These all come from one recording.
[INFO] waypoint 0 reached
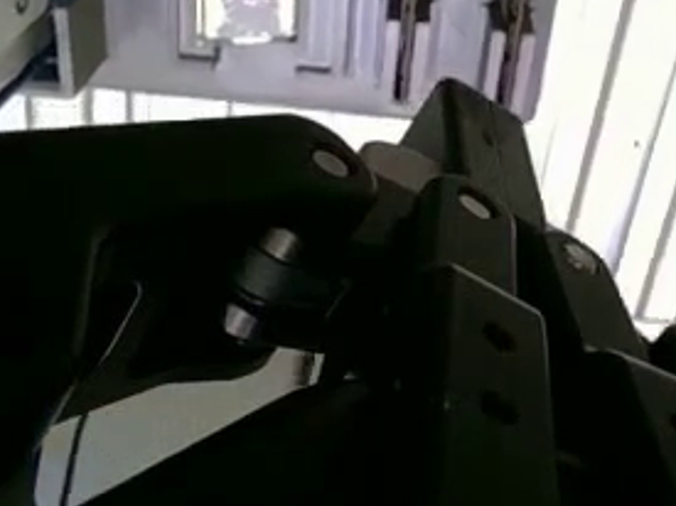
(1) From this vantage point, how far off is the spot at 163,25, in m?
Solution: roughly 0.349 meters
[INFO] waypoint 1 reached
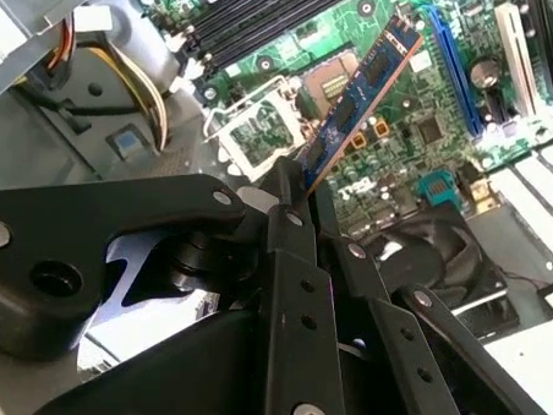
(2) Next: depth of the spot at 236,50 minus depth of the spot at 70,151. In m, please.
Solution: roughly -0.048 meters
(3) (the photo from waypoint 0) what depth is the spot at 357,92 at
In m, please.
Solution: roughly 0.359 meters
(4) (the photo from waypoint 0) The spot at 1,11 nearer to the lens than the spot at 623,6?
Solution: yep
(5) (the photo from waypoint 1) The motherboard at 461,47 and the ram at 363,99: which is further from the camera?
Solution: the motherboard
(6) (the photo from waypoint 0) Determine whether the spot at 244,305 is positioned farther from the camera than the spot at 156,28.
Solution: nope
